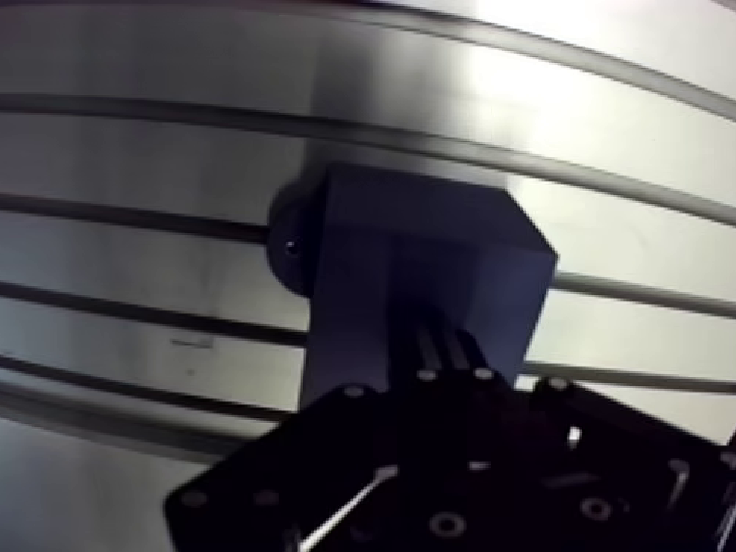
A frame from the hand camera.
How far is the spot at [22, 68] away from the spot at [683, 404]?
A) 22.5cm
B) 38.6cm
B) 38.6cm
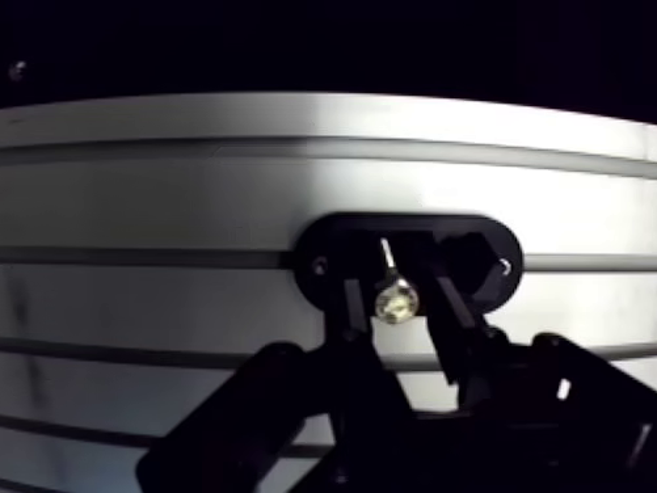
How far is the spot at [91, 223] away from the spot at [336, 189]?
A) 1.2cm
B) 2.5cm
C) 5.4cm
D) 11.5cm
D) 11.5cm
